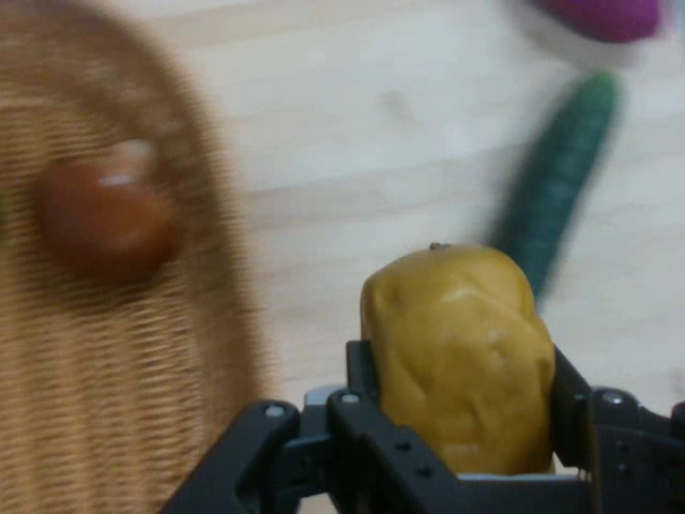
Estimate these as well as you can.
[request] Tell me the distance from the viewpoint to the cucumber. Give it in cm. No need to be exact.
[reply] 35
[request] Does the photo show a mushroom? Yes or no?
[reply] yes
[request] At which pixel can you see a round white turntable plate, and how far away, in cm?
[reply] not visible
